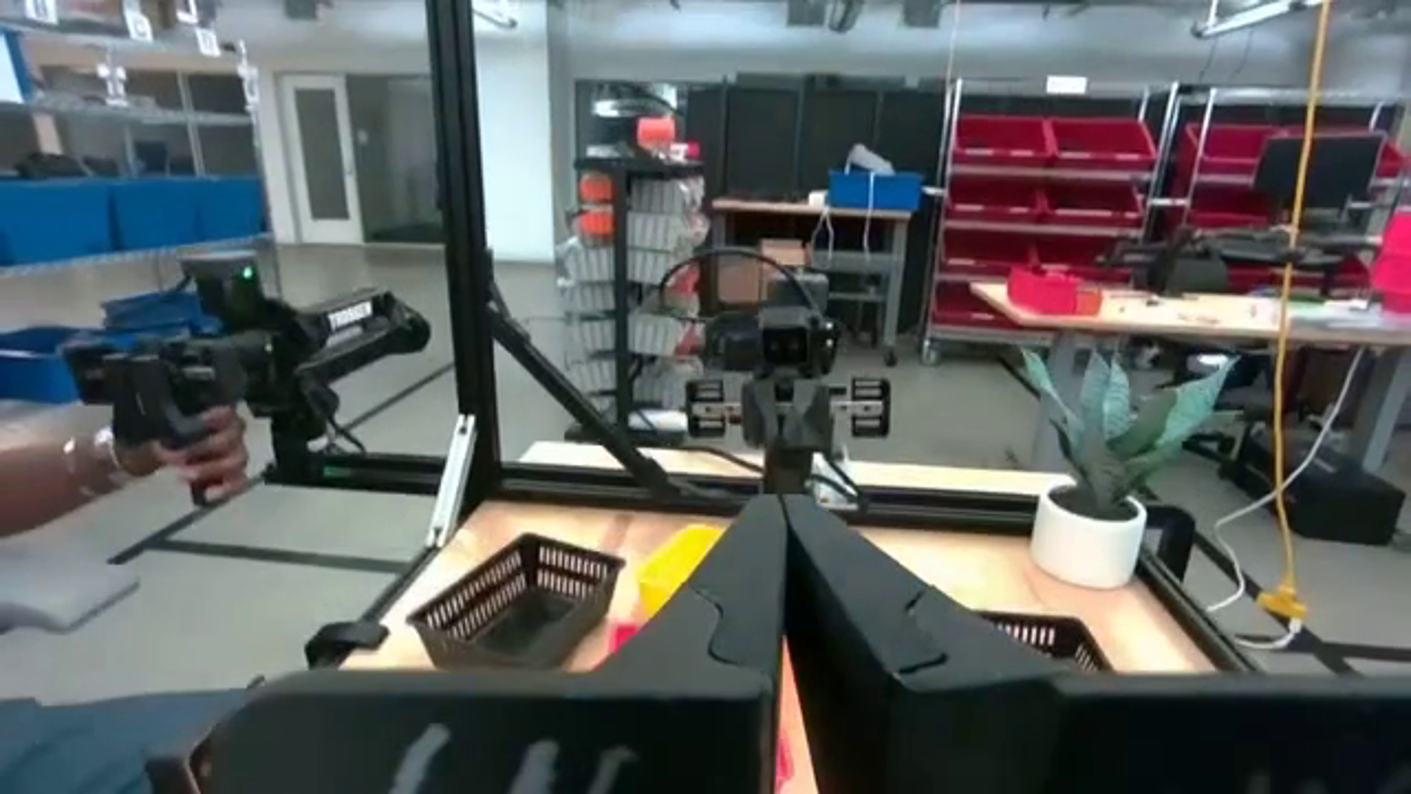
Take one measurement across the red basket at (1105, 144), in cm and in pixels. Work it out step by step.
Real size ≈ 51.0 cm
Edge pixels: (1057, 145), (1154, 145)
Size in pixels = 1154 - 1057 = 97 px
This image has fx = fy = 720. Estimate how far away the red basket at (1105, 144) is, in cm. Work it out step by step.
Distance = focal length * real size / size in pixels = 720 * 51.0 / 97 = 378.6 cm
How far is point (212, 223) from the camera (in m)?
3.314
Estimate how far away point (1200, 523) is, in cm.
255.9
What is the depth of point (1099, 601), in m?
0.675
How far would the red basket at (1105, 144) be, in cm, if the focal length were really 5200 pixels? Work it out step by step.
Distance = focal length * real size / size in pixels = 5200 * 51.0 / 97 = 2734.0 cm
